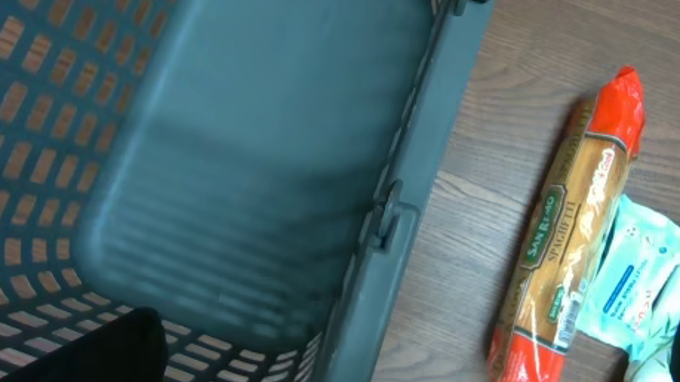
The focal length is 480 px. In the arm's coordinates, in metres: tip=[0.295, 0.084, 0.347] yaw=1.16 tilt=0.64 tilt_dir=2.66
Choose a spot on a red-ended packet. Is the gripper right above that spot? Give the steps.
Red-ended packet: pixel (565, 246)
Spot straight below the gripper: (396, 298)
Error right in the picture: about 0.146 m
Error up in the picture: about 0.023 m
Picture right, in the arm's axes = (cos(yaw), sin(yaw)) = (cos(1.16), sin(1.16)) = (0.399, 0.917)
Picture up, in the arm's axes = (-sin(yaw), cos(yaw)) = (-0.917, 0.399)
Move = error right * picture right + error up * picture up = 0.146 * (0.399, 0.917) + 0.023 * (-0.917, 0.399) = (0.037, 0.143) m
Target = tip + move = (0.295, 0.084) + (0.037, 0.143) = (0.332, 0.227) m
Length of the move = sqrt(0.037^2 + 0.143^2) = 0.148 m
Lined up (within 0.02 m)? 0.148 >= 0.02, so no
